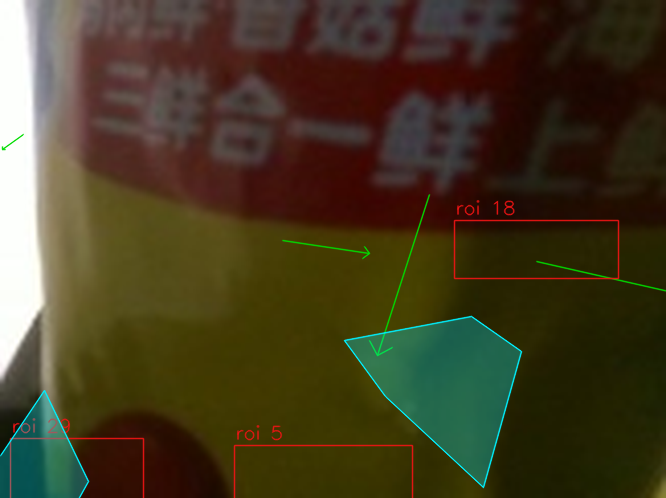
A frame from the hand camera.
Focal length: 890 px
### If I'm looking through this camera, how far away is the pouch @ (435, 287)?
The camera is 56 mm from the pouch @ (435, 287).

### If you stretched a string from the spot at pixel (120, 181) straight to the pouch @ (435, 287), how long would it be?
23 mm

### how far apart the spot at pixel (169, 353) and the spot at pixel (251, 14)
I get 24 mm.

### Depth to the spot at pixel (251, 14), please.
Estimated at 54 mm.

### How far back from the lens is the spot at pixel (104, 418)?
Somewhere near 65 mm.

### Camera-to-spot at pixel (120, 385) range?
The spot at pixel (120, 385) sits about 63 mm away.

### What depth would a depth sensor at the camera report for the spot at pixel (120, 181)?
Close to 61 mm.

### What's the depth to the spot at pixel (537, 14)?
The camera is 50 mm from the spot at pixel (537, 14).

